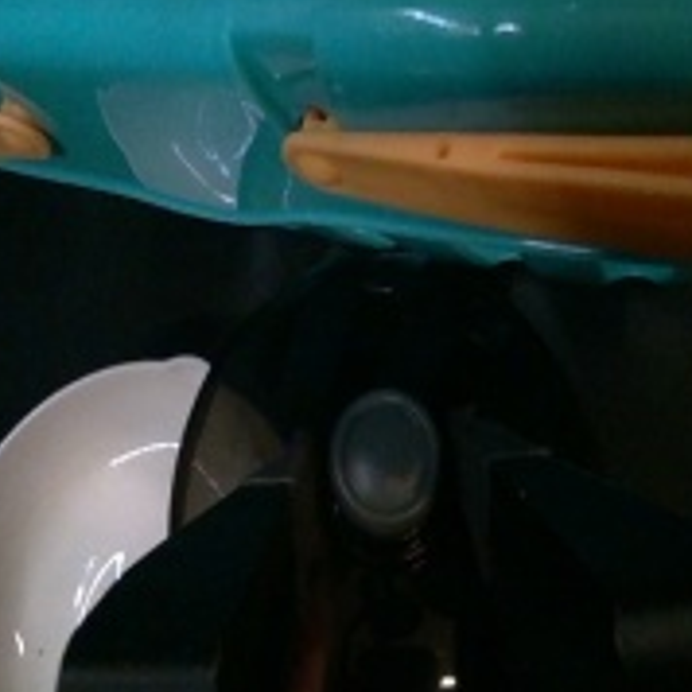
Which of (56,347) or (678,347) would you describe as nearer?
(678,347)

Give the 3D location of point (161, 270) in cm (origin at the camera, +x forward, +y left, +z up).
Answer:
(23.4, 6.9, 2.1)

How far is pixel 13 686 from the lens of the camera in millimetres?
194

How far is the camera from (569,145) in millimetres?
61

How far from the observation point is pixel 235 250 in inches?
8.82

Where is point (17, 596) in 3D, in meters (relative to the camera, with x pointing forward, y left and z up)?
(0.198, 0.105, -0.060)

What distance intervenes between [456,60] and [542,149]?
0.012 meters

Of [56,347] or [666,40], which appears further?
[56,347]

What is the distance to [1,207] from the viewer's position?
0.274 m

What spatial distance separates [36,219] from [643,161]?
0.861ft

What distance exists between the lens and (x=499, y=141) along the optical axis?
0.211ft

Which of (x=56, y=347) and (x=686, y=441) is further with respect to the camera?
(x=56, y=347)

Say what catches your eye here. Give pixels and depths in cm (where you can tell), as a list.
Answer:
- teal basket [382,48]: 6.2 cm
- white bowl [52,612]: 20.1 cm
- pot lid [382,553]

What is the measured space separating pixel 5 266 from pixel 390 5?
0.254 meters

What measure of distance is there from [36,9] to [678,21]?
3.07 inches

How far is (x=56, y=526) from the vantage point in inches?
7.99

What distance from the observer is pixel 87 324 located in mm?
242

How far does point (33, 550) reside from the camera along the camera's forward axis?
0.200m
